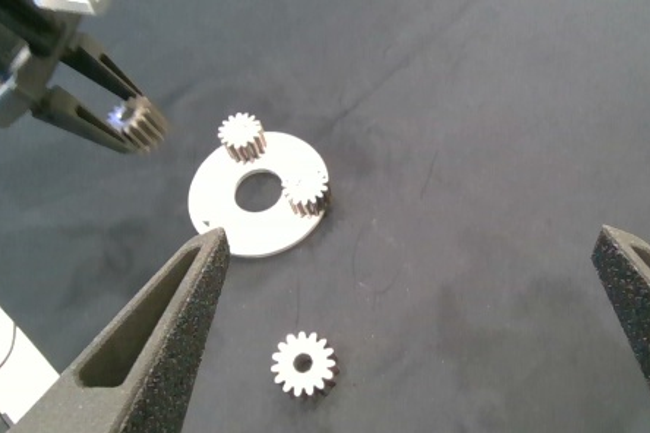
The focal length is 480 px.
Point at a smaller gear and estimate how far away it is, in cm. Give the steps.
Pixel: (305, 366)
Edge pixels: (304, 332), (304, 397)
Apparent size = 397 − 332 = 65 px
True size ≈ 5.2 cm
Distance = focal length × true size / apparent size = 480 × 5.2 / 65 = 38.4 cm
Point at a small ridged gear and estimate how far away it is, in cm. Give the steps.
Pixel: (242, 139)
Edge pixels: (230, 116), (256, 156)
Apparent size = √((256 − 230)² + (156 − 116)²) = 48 px
True size ≈ 4.6 cm
Distance = focal length × true size / apparent size = 480 × 4.6 / 48 = 46.0 cm
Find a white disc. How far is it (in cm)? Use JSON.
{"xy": [265, 231], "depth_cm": 44.6}
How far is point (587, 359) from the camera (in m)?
0.392
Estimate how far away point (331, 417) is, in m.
0.386
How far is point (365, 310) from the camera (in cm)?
42.0
